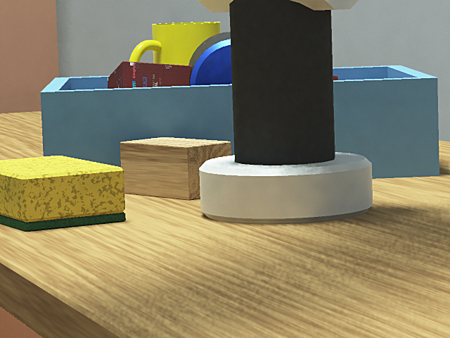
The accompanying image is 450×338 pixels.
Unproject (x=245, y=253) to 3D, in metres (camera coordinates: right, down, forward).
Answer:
(0.012, 0.048, 0.969)

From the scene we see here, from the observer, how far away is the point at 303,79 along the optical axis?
1095 mm

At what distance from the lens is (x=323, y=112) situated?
3.628 ft

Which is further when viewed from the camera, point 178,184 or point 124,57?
point 124,57

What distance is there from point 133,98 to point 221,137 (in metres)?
0.072

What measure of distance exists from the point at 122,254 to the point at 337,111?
36.2 centimetres

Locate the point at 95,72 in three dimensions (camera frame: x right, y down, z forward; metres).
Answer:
(-0.393, -0.293, 5.209)

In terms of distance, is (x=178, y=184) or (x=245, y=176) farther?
(x=178, y=184)

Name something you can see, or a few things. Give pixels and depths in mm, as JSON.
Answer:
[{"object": "sponge", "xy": [60, 193], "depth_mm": 1093}]

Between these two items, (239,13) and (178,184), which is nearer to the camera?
(239,13)

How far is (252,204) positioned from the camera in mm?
1082

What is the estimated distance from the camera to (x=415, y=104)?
51.30 inches

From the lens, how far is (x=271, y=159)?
110.0 centimetres

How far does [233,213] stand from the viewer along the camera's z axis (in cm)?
109.0

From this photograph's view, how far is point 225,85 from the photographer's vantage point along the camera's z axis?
4.251 feet

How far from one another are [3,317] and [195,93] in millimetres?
3445

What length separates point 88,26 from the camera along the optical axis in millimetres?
5204

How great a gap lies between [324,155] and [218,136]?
203mm
